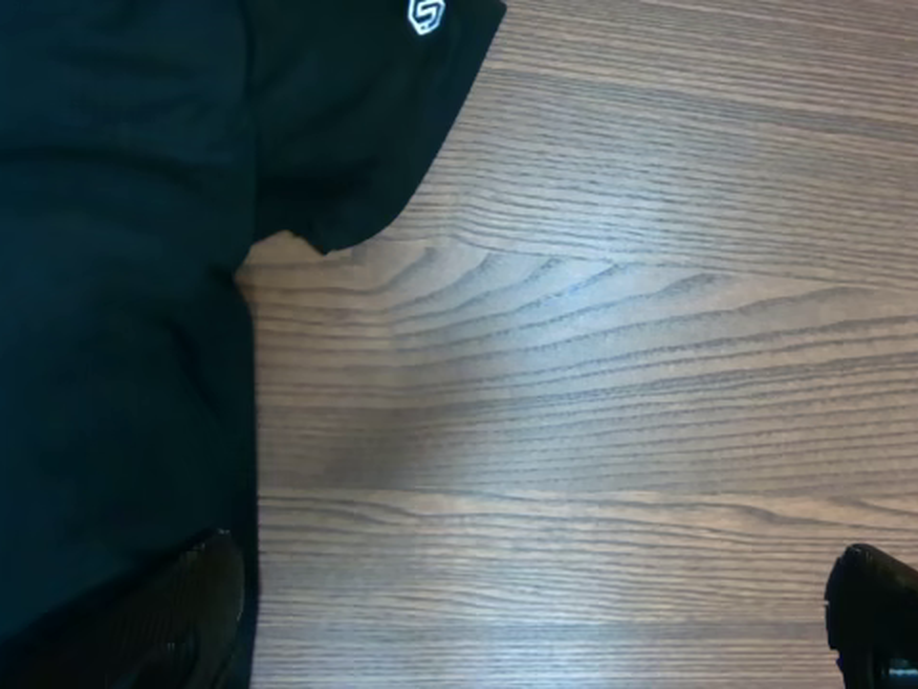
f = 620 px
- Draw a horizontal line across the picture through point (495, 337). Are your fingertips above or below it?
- below
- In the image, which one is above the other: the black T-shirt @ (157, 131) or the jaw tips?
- the black T-shirt @ (157, 131)
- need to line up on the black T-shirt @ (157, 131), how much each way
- 15.9cm to the left / 4.0cm up
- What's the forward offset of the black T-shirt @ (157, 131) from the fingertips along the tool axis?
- 19.8cm
